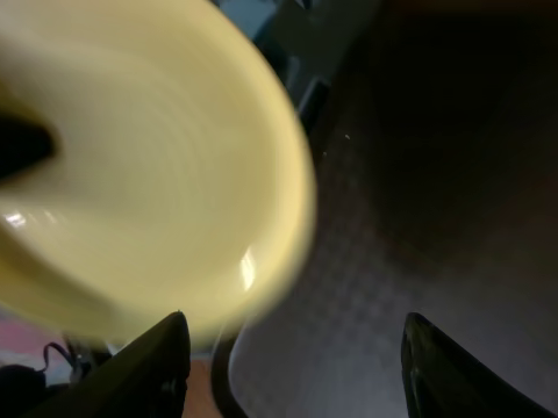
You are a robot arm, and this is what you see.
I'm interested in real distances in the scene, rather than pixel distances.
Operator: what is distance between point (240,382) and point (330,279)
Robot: 14cm
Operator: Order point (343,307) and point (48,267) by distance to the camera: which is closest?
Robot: point (48,267)
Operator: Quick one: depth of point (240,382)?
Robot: 37cm
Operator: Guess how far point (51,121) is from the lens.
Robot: 15cm
